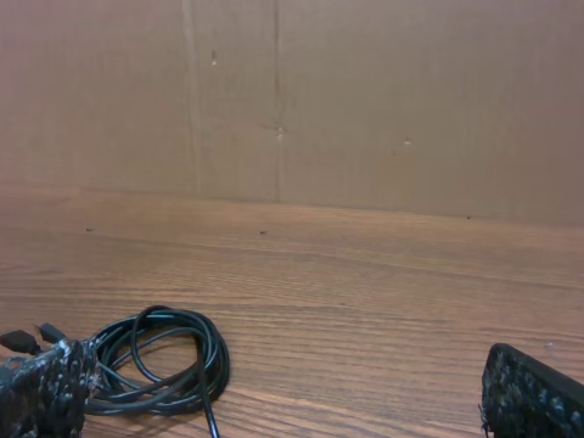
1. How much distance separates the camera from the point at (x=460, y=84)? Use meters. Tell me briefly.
Roughly 0.533 m.
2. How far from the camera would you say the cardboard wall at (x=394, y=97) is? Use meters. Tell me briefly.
It's about 0.558 m away.
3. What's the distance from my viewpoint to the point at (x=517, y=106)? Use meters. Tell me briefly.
About 0.528 m from the camera.
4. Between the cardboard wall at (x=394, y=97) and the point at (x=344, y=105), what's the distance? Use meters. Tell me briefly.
0.071 m or so.
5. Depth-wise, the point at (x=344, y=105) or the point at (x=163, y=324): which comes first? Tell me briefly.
The point at (x=163, y=324) is the nearer one.
